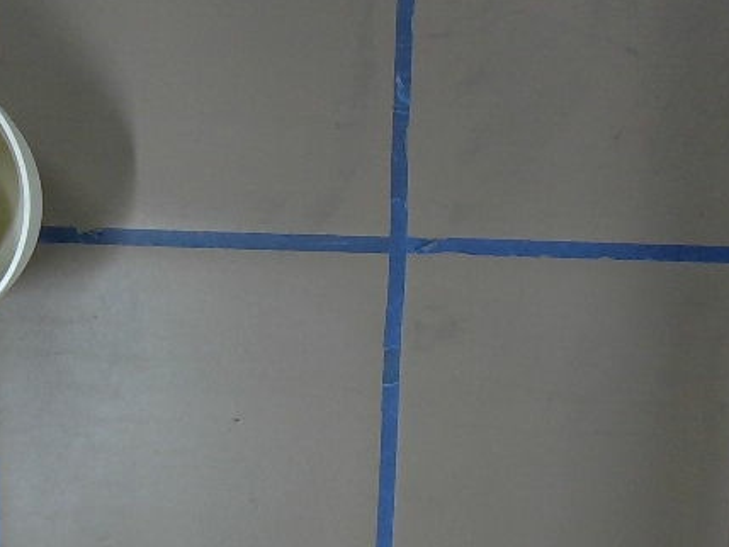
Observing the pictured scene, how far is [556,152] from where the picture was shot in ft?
1.531

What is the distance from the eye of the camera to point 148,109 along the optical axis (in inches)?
18.22

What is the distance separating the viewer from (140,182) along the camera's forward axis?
46.6cm

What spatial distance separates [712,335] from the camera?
476mm

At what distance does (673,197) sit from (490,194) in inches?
4.21

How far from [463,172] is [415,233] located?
45 mm

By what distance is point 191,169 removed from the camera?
18.34 inches

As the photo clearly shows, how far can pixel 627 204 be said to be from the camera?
18.48 inches

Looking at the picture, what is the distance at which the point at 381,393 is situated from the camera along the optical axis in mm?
477

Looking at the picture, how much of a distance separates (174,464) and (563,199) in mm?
284

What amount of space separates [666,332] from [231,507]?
0.285 meters

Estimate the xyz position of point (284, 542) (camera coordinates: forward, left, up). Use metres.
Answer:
(0.484, 0.050, -0.168)

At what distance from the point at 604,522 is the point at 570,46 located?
0.937 feet

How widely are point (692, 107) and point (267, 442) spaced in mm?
318

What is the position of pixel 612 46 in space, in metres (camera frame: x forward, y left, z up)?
(0.462, -0.141, 0.129)

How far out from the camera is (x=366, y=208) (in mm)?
468

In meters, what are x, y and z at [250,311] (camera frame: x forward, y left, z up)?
(0.472, 0.068, -0.023)

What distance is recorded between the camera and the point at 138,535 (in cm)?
48.2
